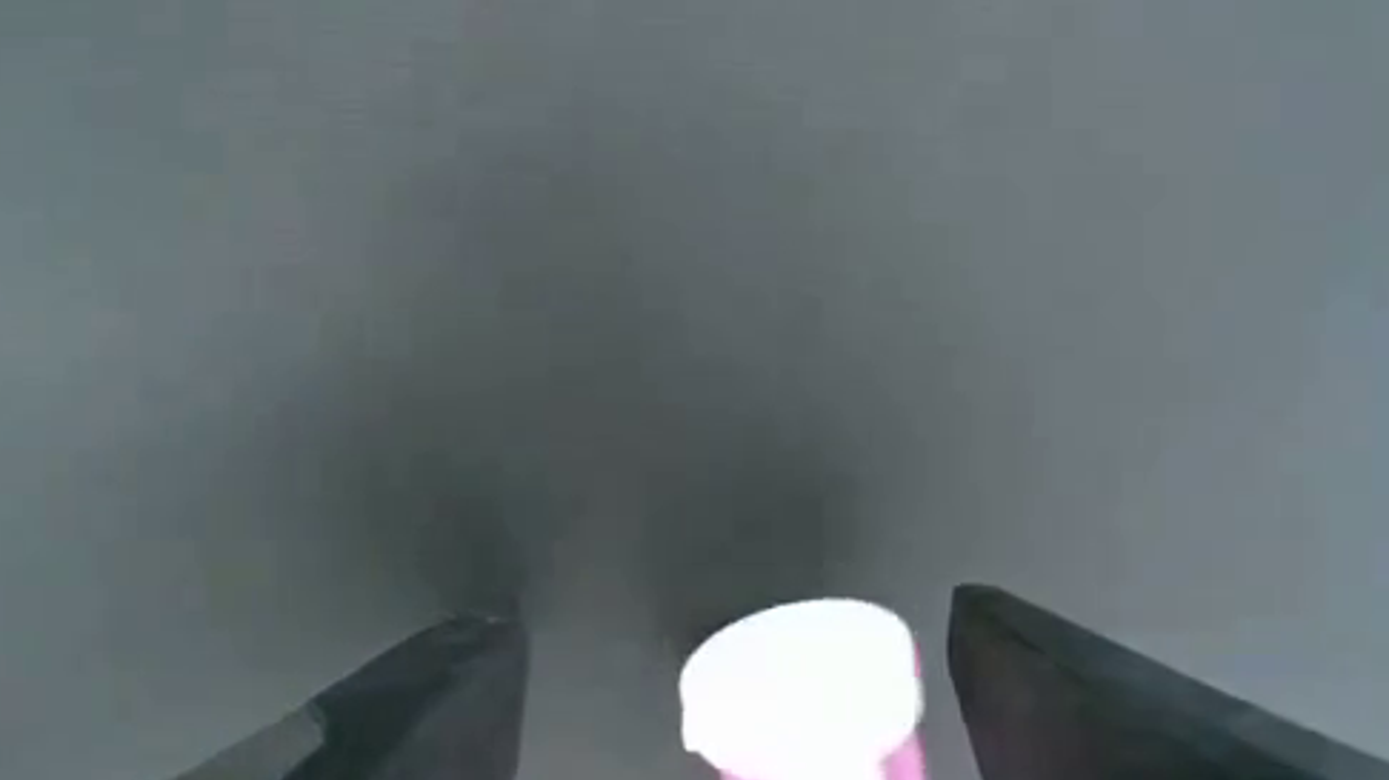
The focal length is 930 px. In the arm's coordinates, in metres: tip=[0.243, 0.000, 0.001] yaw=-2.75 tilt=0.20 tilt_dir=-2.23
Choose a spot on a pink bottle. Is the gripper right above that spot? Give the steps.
Pink bottle: at (801, 701)
Going straight down, the gripper lands at: (733, 630)
Offset right in the picture ≈ 0.006 m
Offset up in the picture ≈ -0.005 m
Picture right, in the arm's axes = (cos(yaw), sin(yaw)) = (cos(-2.75), sin(-2.75)) = (-0.924, -0.382)
Picture up, in the arm's axes = (-sin(yaw), cos(yaw)) = (0.382, -0.924)
Move = offset right · picture right + offset up · picture up = 0.006 · (-0.924, -0.382) + (-0.005) · (0.382, -0.924) = (-0.007, 0.002) m
Target = tip + move = (0.243, 0.000) + (-0.007, 0.002) = (0.236, 0.002) m
Distance to move = √((-0.007)² + 0.002²) = 0.007 m
Lined up (within 0.02 m)? 0.007 < 0.02, so yes
